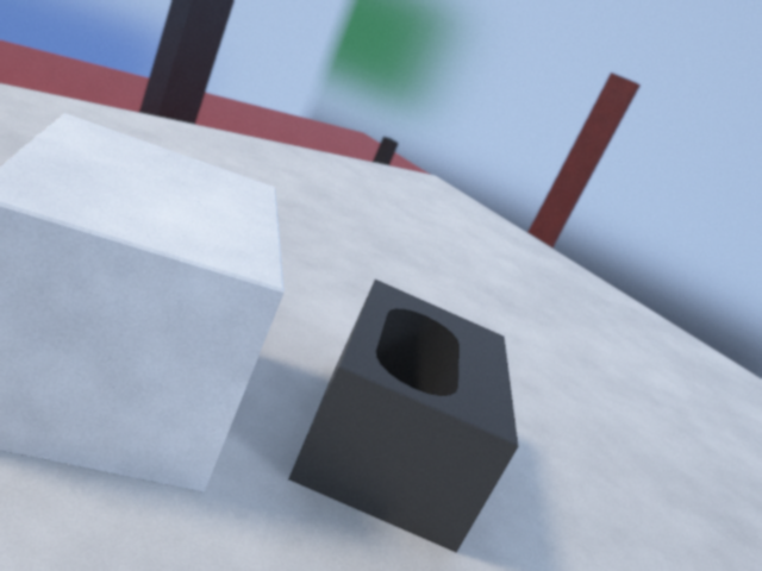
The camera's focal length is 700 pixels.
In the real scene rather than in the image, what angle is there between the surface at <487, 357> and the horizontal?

0°

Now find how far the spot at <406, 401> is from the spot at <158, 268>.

8.6 cm

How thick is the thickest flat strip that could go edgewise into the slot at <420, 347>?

3.1 cm

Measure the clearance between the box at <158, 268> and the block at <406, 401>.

2.7 cm

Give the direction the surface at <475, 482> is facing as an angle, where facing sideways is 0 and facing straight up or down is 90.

0°

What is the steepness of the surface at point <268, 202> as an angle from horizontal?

1°

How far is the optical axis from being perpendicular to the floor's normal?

20°

